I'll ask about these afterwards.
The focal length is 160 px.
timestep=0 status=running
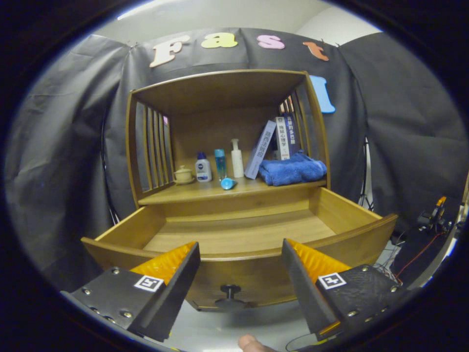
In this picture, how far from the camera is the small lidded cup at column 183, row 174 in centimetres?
64.6 centimeters
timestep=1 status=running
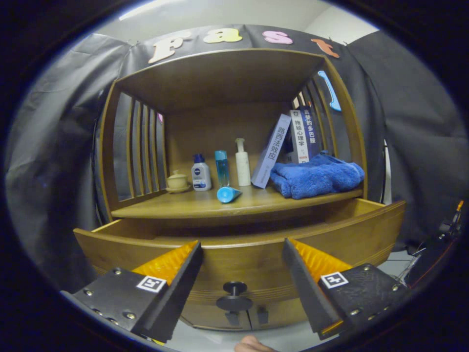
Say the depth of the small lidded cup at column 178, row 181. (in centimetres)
52.4 centimeters
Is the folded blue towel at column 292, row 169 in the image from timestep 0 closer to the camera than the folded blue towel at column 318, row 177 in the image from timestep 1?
no
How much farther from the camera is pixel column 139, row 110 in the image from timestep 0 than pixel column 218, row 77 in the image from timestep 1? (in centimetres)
31.3 centimeters
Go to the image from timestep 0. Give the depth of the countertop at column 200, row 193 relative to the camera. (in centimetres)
44.2 centimeters
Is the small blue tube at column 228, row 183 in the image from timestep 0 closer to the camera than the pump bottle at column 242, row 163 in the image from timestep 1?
yes
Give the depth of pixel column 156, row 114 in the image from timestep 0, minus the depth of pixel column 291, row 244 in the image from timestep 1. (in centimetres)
44.1 centimeters
